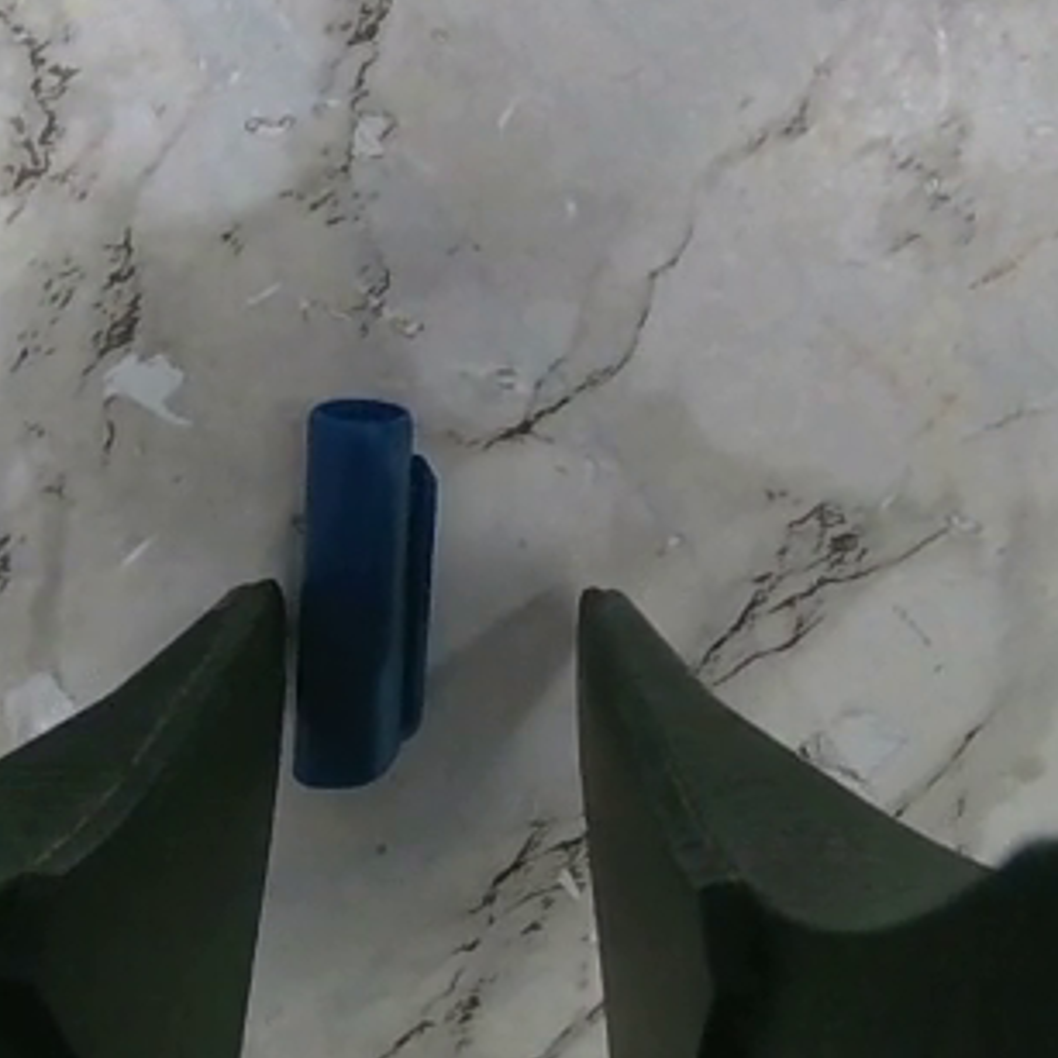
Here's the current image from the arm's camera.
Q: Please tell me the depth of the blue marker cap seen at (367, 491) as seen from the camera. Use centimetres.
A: 14.0
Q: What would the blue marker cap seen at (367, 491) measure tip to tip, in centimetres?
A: 4.2
